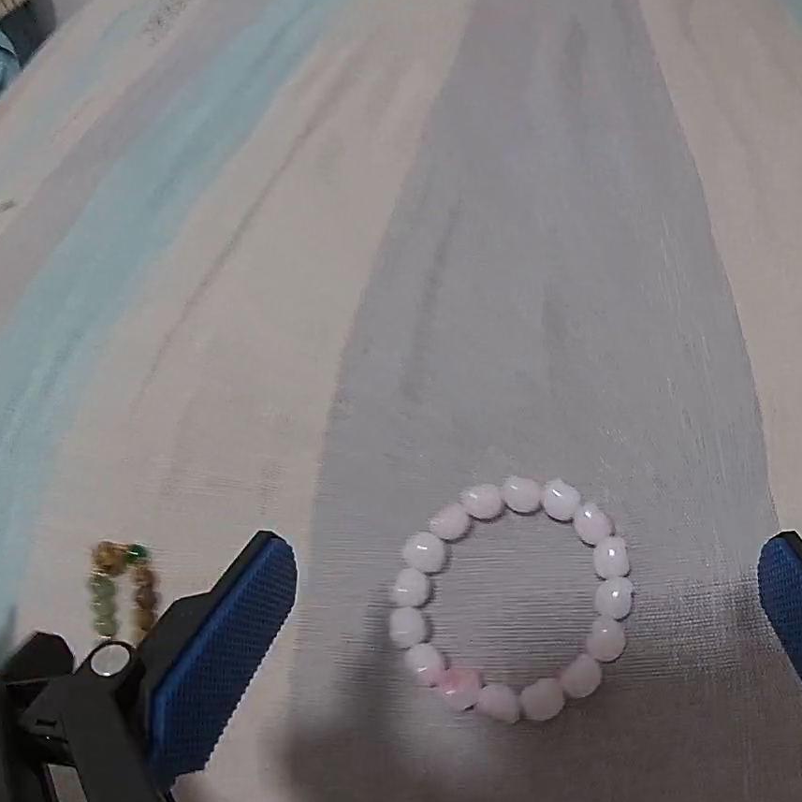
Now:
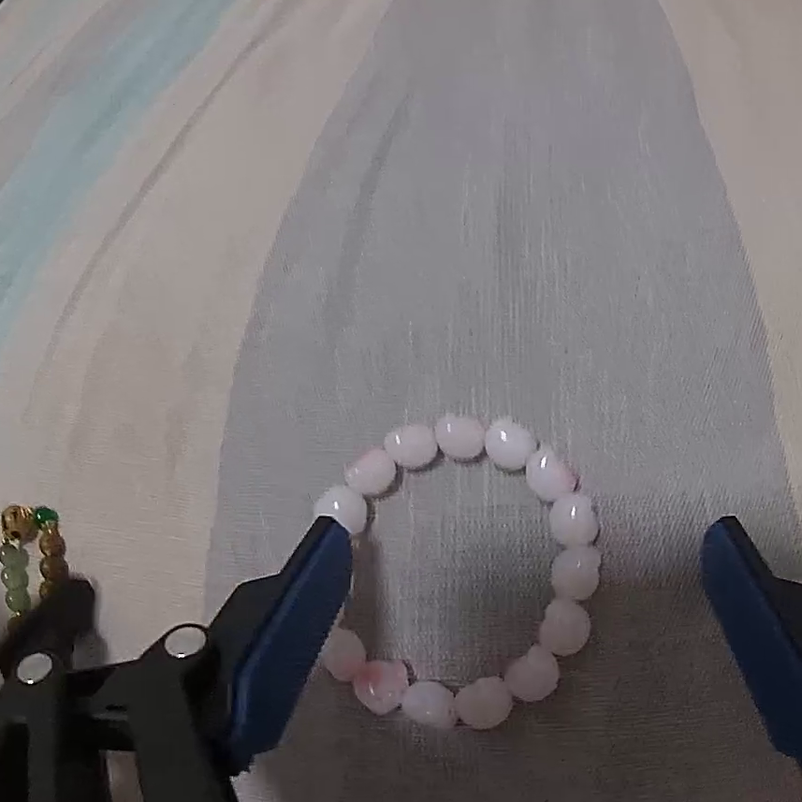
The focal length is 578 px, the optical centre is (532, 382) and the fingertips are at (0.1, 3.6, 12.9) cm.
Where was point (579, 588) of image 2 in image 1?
[616, 610]
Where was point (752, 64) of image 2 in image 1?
[756, 165]
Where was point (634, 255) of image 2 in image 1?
[657, 347]
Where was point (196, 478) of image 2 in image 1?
[292, 526]
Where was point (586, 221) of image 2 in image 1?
[618, 318]
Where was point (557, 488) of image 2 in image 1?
[598, 533]
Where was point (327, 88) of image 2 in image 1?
[385, 183]
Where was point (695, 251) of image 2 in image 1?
[707, 342]
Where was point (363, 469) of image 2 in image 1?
[443, 519]
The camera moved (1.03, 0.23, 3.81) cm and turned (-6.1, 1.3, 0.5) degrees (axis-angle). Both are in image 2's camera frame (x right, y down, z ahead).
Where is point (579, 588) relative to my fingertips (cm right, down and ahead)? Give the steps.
Match in image 1: (616, 610)
Lens distortion: too large to triangulate
Depth ≈ 11.6 cm
Right of the camera ≈ 1.0 cm
Down from the camera ≈ 4.3 cm
From the fingertips = (right, down, depth) - fingertips = (1.0, 4.3, 11.6) - (0.1, 3.6, 12.9) = (0.9, 0.7, -1.3) cm
Between the fingers? yes
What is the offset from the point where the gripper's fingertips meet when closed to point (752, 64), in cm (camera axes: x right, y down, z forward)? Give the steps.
Match in image 1: (756, 165)
Lens distortion: too large to triangulate
Depth ≈ 20.6 cm
Right of the camera ≈ 9.4 cm
Down from the camera ≈ -13.5 cm
From the fingertips = (right, down, depth) - fingertips = (9.4, -13.5, 20.6) - (0.1, 3.6, 12.9) = (9.3, -17.1, 7.7) cm
Between the fingers? no
